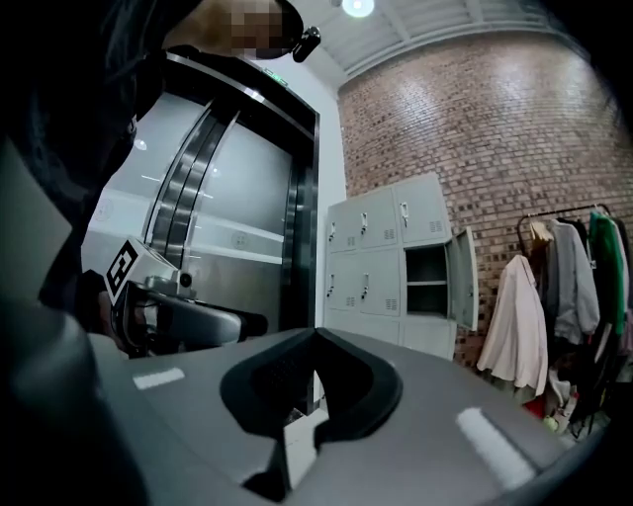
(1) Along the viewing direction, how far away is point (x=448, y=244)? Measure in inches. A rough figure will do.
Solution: 26
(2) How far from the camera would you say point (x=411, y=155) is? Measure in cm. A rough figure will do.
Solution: 133
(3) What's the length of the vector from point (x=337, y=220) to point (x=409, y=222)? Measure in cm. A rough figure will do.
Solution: 59
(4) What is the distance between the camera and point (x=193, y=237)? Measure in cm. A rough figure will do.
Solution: 77
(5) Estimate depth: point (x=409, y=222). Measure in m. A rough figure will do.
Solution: 0.86
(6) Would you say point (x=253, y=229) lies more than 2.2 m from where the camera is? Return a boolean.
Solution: False
